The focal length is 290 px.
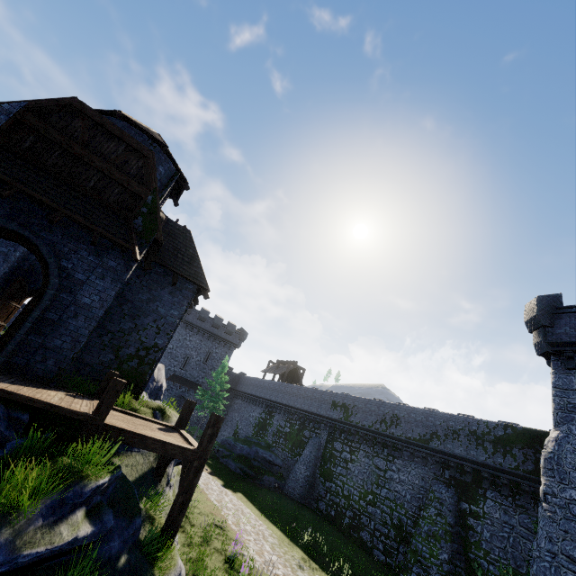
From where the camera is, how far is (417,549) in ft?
55.5

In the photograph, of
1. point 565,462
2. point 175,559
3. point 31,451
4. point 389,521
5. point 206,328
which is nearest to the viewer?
point 31,451

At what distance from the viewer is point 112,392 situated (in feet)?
24.1

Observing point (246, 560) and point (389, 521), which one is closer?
point (246, 560)

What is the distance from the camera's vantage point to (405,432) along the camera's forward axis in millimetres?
22359

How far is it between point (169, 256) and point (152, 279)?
142cm

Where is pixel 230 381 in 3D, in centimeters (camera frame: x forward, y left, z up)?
(5000, 992, -1617)

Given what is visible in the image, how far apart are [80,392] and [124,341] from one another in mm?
2765

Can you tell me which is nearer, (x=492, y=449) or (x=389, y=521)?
(x=492, y=449)

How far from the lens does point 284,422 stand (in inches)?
1391

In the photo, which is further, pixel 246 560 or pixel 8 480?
pixel 246 560

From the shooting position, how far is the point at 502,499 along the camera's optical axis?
16.5 meters

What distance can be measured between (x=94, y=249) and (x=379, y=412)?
24.3 meters

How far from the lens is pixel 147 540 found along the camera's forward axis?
6.83m

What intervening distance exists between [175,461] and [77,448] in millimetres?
6376

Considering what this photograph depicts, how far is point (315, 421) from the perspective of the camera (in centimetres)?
3131

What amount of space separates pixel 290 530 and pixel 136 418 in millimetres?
14595

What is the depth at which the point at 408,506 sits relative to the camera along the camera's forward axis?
65.9ft

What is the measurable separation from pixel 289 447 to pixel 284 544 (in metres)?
17.4

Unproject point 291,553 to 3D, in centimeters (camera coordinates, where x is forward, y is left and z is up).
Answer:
(1480, -16, -1362)

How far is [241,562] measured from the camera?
11391 mm

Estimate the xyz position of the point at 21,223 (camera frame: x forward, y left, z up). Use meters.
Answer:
(9.05, 8.39, 2.02)

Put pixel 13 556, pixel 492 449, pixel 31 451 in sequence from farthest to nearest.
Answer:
pixel 492 449 > pixel 31 451 > pixel 13 556
